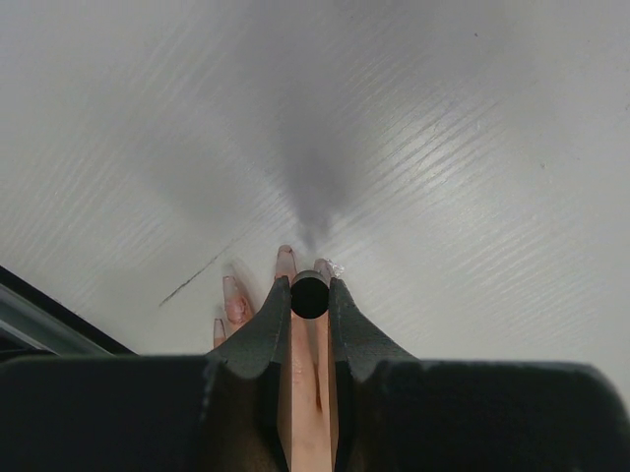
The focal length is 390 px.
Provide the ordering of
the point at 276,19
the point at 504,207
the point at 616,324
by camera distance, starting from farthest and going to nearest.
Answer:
the point at 616,324, the point at 504,207, the point at 276,19

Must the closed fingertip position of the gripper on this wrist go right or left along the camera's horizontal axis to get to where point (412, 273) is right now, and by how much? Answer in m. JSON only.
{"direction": "right", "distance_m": 0.045}

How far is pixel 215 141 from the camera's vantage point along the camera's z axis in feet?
0.49

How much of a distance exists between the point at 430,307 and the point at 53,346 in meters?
0.21

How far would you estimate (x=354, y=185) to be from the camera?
0.511 feet

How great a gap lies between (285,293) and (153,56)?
9.6 cm

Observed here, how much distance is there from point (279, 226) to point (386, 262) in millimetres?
51

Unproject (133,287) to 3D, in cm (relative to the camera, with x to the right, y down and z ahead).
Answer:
(-9.2, 2.3, 19.3)

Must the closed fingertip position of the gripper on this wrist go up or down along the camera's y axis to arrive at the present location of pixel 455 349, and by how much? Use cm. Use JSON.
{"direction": "down", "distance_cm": 3.9}

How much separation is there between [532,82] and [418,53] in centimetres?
4.0

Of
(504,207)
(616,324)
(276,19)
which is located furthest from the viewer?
(616,324)

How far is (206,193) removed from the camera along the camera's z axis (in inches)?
6.40

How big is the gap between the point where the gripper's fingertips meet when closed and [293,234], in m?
0.03

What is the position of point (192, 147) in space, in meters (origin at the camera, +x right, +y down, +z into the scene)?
(-0.049, -0.038, 0.152)

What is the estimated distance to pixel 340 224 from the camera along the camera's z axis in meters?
0.17

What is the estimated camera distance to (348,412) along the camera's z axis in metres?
0.05

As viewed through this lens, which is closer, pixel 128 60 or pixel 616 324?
pixel 128 60

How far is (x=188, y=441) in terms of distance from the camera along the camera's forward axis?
0.111 ft

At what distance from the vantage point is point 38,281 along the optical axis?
19.6cm

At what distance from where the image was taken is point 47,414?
0.103ft

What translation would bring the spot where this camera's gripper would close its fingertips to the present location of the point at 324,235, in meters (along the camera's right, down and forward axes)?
(0.005, -0.020, 0.020)

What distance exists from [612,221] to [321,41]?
0.14 m

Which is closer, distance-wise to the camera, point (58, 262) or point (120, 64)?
point (120, 64)

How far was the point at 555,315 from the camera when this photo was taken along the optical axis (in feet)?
0.60

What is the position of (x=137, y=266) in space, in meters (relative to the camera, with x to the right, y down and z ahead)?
(-0.087, 0.012, 0.186)

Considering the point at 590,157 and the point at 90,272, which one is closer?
the point at 590,157

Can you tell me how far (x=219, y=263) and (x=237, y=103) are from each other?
7.4 centimetres
